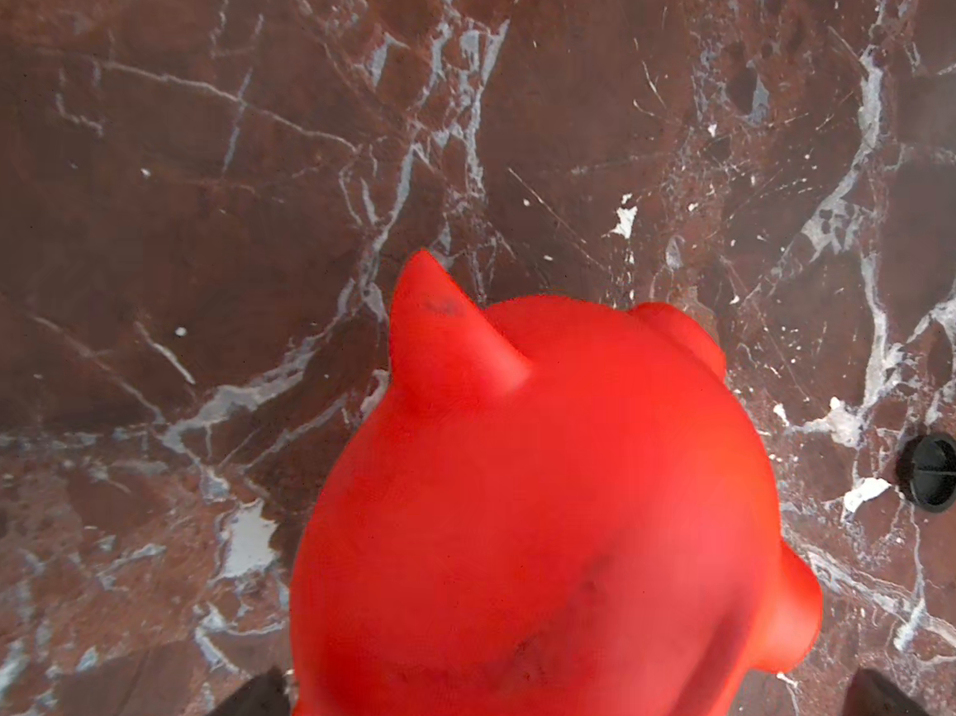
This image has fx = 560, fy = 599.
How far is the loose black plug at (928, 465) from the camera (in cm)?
24.8
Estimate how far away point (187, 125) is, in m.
0.155
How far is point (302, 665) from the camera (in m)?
0.104
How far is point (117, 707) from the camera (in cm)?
15.3
